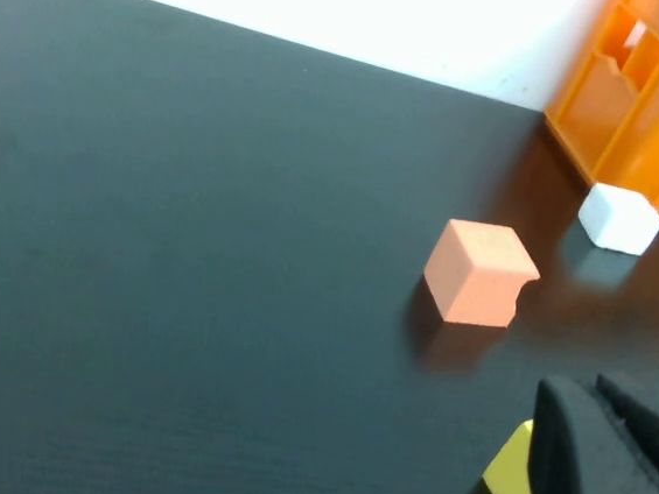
What's the z-distance of point (440, 425) from the camera, in meters? Digits only.
0.296
Depth ordering question: point (326, 195) in front of point (341, 369) relative to the camera?
No.
From the camera, how far is point (210, 64), in meters? Digits only.
0.500
Tell me the distance from the camera to point (461, 282). Give it in meters. Digits only.
0.342
distance point (440, 425) and point (326, 195)
Give it in meters. Digits only.
0.163
Depth check: which is nearer the camera, point (316, 111) or point (413, 417)?
point (413, 417)
